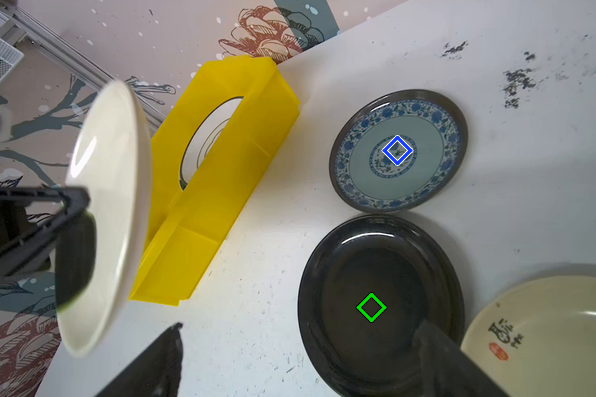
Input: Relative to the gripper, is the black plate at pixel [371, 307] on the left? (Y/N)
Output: N
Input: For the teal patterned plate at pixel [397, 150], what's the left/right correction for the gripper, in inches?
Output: right 4.3 inches
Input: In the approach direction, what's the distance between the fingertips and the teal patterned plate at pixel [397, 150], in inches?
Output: 9.3 inches
